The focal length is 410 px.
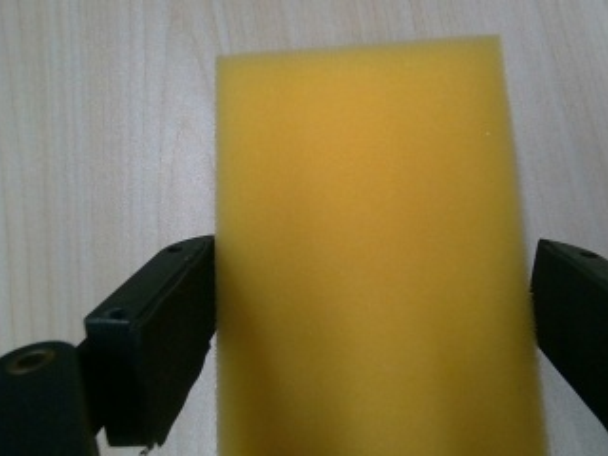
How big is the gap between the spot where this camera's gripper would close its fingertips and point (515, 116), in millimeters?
65

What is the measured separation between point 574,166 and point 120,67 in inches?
5.91

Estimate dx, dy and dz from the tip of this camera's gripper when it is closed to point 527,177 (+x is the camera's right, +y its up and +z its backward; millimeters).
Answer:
(51, 22, -9)

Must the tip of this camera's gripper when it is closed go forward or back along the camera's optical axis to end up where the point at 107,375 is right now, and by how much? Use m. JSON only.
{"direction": "back", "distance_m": 0.047}

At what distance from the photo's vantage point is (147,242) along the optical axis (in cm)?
13.3

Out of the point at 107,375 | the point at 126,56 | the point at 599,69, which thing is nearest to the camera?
the point at 107,375

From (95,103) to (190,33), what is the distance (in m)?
0.040

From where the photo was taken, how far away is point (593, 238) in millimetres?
115

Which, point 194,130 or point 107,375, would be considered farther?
point 194,130

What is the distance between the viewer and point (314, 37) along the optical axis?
0.449 feet

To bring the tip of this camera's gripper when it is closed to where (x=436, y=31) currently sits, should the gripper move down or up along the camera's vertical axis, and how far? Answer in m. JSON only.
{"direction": "up", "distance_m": 0.071}

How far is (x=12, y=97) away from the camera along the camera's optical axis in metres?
0.147

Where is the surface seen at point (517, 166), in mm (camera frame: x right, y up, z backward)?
(65, 19, -122)

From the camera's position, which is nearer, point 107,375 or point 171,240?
point 107,375

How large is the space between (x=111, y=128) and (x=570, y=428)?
16.6 centimetres

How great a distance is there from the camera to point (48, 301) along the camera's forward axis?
135 mm

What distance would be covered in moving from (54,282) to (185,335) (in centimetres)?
8.1

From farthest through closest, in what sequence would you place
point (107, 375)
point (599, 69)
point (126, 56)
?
point (126, 56) > point (599, 69) > point (107, 375)

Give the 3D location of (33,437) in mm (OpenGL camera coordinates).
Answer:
(-31, -25, -50)

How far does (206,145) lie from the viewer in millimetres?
136

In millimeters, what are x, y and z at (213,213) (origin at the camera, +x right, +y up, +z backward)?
(-28, 4, -132)

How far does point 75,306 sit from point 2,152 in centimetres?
5.9

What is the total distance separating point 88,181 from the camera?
13.9 cm

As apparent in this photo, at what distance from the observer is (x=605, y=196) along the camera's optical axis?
11.7 cm

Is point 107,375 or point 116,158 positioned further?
point 116,158

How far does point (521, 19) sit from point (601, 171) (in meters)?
0.055

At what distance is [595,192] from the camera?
0.117 meters
